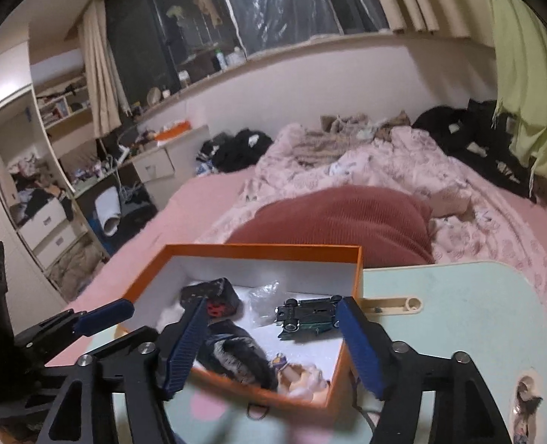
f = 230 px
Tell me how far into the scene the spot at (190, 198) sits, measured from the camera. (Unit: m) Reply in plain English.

The spot at (190, 198) has a depth from the camera of 1.075 m.

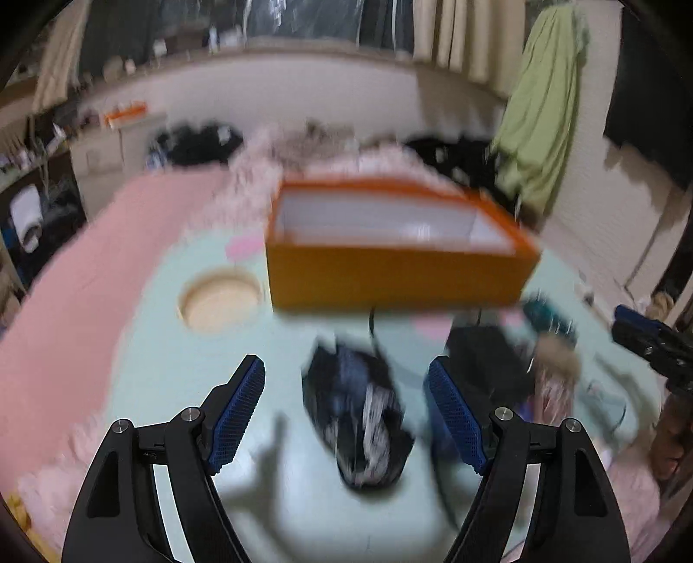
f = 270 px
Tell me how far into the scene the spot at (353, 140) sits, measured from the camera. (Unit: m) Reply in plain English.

The spot at (353, 140) has a depth from the camera of 1.060 m.

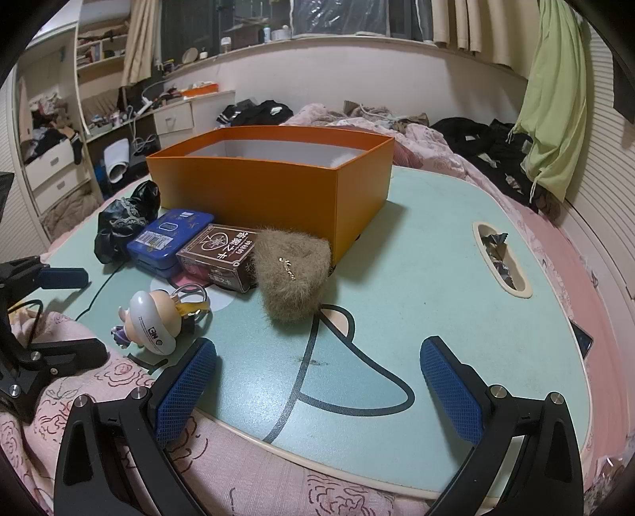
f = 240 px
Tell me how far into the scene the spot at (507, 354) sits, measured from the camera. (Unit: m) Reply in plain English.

The spot at (507, 354) has a depth from the camera of 0.108 m.

